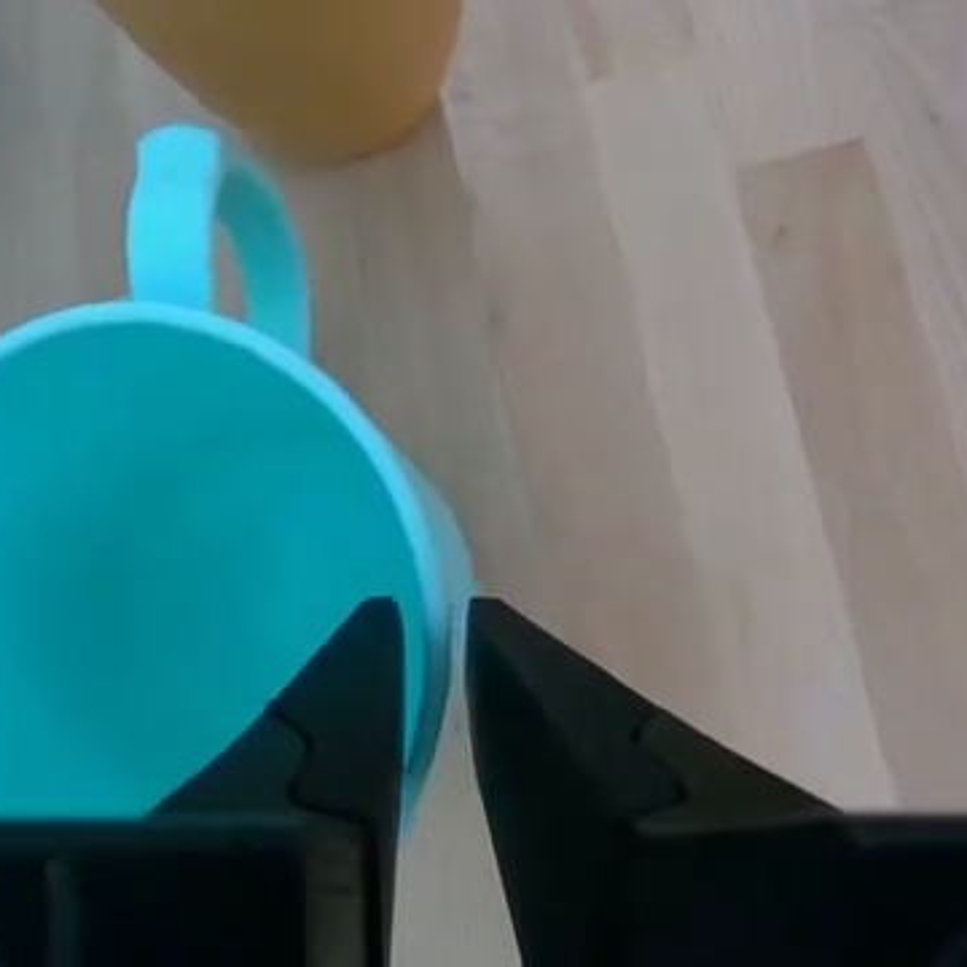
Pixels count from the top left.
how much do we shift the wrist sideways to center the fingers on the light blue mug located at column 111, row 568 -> Roughly 52 mm left for the light blue mug located at column 111, row 568.
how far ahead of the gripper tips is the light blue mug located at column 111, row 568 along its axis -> The light blue mug located at column 111, row 568: 39 mm.
